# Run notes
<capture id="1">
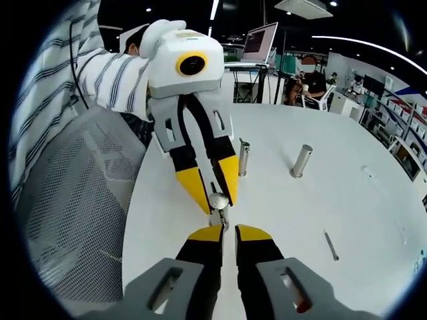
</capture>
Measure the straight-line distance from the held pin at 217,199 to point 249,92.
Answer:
Around 271.1 cm
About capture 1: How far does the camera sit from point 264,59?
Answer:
Around 49.1 cm
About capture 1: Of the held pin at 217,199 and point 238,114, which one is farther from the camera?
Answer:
Point 238,114
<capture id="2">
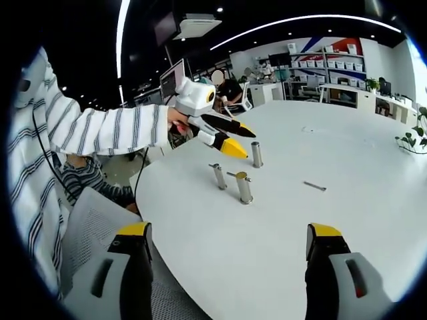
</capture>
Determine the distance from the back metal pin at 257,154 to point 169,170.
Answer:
Around 29.8 cm
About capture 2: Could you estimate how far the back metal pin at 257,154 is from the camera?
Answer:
Around 32.9 cm
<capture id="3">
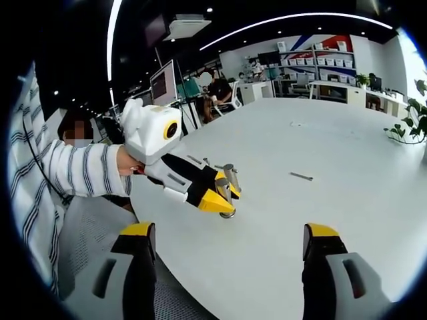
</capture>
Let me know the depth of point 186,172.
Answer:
Around 19.7 cm
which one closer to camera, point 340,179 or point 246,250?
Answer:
Point 246,250
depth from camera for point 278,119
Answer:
Around 58.1 cm
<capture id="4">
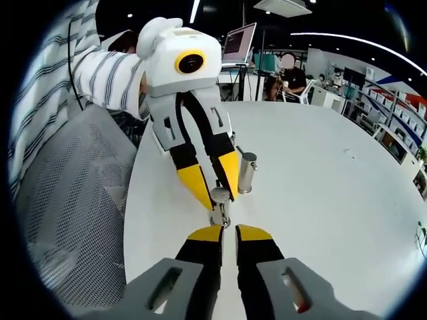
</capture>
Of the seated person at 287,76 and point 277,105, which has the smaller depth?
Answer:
Point 277,105
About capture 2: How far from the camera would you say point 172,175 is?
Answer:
Around 42.3 cm
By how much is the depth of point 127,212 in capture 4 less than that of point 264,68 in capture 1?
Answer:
34.4 cm
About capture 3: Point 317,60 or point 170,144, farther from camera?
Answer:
Point 317,60
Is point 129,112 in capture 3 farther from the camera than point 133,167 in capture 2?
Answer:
Nope
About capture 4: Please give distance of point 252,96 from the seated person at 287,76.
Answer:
Around 66.6 cm
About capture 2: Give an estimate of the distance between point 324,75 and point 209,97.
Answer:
Around 539.6 cm
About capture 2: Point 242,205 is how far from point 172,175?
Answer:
Around 25.8 cm
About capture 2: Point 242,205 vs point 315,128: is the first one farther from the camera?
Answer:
Nope
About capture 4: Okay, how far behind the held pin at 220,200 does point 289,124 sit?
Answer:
Around 30.3 cm
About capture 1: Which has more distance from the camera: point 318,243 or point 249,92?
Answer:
Point 249,92
